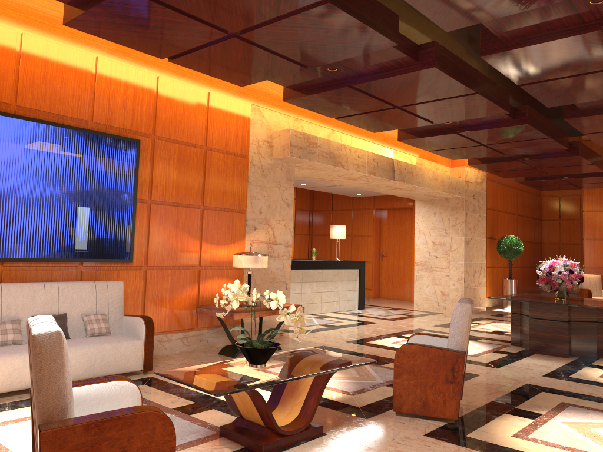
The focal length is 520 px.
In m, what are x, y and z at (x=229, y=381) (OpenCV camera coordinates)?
(-0.46, 1.12, 3.31)

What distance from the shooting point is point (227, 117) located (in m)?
7.31

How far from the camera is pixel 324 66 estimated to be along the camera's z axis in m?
5.78

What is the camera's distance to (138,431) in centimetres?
229

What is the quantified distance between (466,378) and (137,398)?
4.04 meters

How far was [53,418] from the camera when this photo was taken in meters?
2.21

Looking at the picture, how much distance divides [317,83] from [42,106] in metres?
3.07

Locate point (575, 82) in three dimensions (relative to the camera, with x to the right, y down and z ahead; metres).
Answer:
(3.01, -1.35, 5.74)

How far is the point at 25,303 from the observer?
4943 millimetres

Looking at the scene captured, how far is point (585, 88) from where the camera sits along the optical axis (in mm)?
5925

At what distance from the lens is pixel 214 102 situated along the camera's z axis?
7132mm

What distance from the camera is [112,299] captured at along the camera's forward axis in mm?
5600

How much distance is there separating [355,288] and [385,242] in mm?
3725

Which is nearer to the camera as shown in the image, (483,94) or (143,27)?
(143,27)

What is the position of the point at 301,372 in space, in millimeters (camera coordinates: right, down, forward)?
(2, 1164, 3634)

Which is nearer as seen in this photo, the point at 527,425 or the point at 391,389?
the point at 527,425

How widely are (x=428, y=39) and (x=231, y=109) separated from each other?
2.83m

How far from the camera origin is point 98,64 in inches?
232

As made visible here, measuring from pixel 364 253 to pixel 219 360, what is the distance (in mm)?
9904

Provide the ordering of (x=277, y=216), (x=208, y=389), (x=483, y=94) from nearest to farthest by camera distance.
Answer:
1. (x=208, y=389)
2. (x=483, y=94)
3. (x=277, y=216)

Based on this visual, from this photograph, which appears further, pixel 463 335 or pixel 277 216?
pixel 277 216

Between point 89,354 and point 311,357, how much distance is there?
7.34 feet

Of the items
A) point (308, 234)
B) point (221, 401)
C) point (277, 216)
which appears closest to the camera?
point (221, 401)
